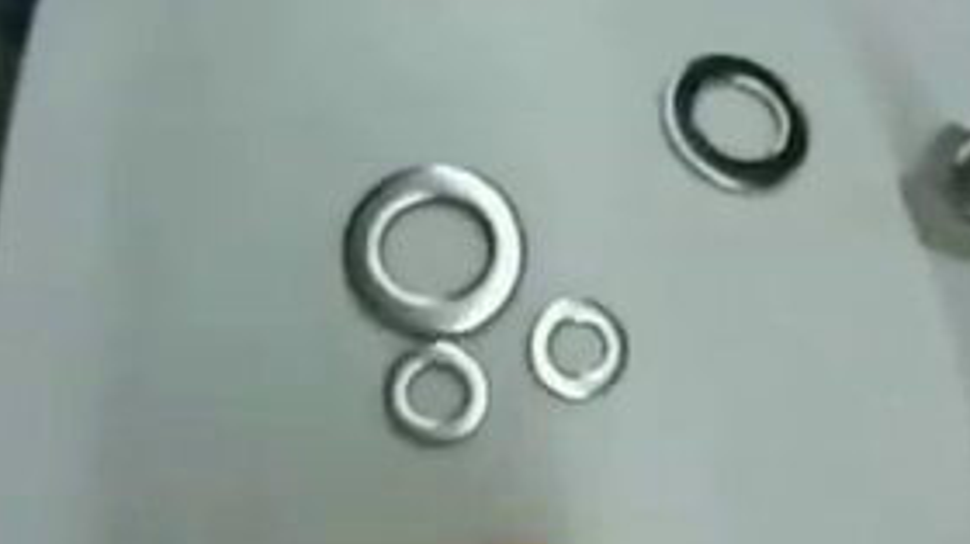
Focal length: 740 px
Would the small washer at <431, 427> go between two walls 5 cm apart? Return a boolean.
true
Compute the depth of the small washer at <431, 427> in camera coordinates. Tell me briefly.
Roughly 13.4 cm.
